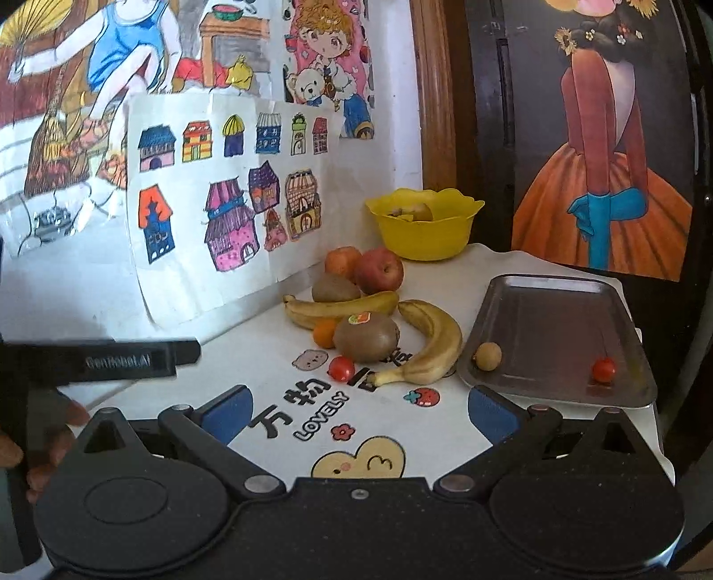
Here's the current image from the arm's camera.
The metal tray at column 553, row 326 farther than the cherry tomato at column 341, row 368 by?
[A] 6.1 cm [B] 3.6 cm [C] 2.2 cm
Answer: A
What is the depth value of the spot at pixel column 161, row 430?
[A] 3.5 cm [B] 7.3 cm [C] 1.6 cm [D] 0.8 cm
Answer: B
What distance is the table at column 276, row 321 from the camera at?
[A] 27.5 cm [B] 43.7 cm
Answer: B
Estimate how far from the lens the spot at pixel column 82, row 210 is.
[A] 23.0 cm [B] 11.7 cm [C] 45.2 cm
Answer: A
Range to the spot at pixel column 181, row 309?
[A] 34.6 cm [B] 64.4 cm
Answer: A
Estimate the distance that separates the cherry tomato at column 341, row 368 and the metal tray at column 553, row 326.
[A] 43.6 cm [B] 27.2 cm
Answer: B
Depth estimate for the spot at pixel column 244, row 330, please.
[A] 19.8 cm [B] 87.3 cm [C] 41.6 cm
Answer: C
